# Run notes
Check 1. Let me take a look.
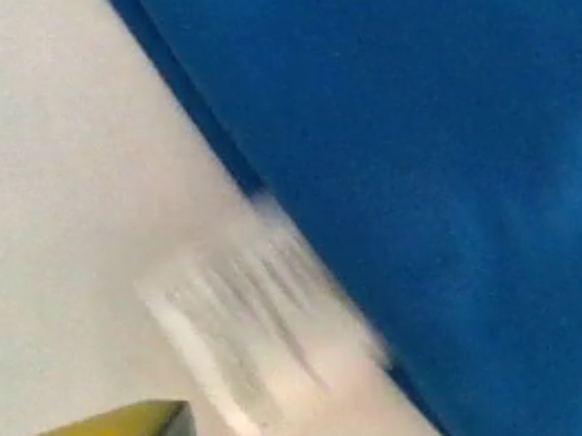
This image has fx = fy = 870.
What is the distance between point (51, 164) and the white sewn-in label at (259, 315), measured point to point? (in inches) 1.7
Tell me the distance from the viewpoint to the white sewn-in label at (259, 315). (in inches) 6.2
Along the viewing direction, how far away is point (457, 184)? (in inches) 5.9
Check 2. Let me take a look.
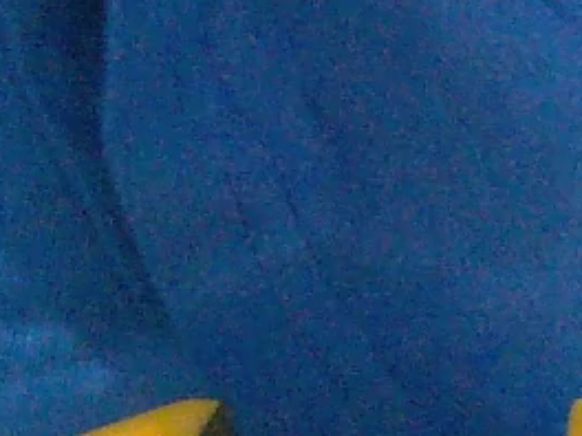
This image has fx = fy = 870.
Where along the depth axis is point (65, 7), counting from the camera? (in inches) 3.9
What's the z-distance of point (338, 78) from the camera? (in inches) 4.2
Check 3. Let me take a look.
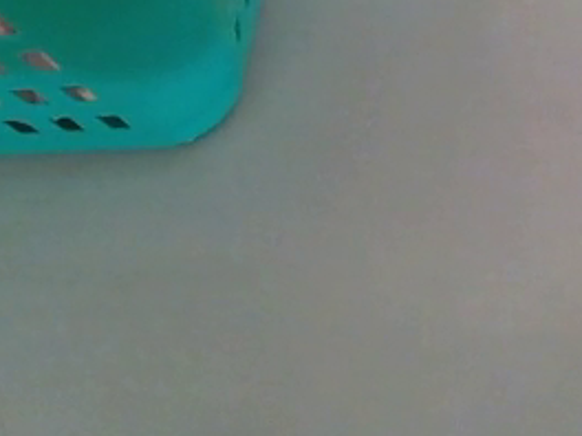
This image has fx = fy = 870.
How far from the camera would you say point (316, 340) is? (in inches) 6.4
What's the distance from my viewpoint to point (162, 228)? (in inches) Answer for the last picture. 7.2
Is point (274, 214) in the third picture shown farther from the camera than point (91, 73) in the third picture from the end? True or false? True.
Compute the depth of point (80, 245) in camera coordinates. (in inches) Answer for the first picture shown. 6.1
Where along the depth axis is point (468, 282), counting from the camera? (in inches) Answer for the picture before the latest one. 4.7
